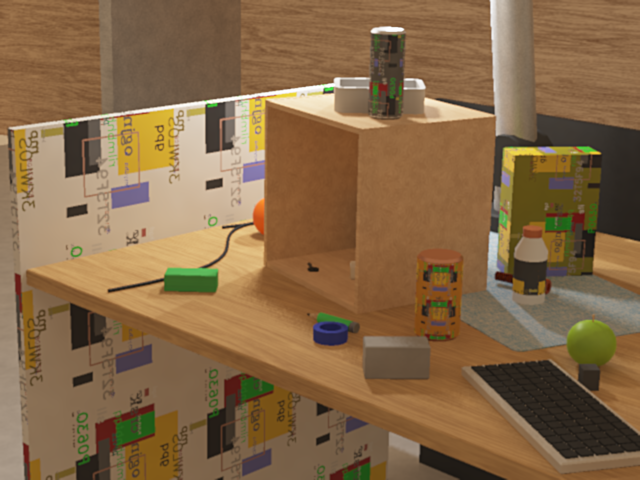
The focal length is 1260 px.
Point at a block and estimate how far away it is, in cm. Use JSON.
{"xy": [589, 376], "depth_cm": 162.3}
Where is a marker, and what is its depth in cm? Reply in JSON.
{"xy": [327, 317], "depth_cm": 184.7}
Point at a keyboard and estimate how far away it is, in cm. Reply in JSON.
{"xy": [557, 415], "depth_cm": 150.9}
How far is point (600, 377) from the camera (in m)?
1.68
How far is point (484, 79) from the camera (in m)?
5.40
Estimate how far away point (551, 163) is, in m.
2.05
